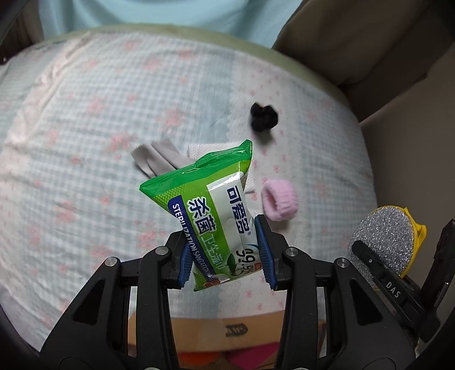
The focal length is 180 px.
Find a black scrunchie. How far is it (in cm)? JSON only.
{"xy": [262, 116], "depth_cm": 32.4}
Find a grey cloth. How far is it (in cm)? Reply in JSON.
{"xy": [156, 162], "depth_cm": 26.5}
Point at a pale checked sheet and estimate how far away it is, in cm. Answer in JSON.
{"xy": [85, 142], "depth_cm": 23.6}
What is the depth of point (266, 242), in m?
0.09
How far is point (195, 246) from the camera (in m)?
0.09
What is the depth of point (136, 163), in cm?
26.3
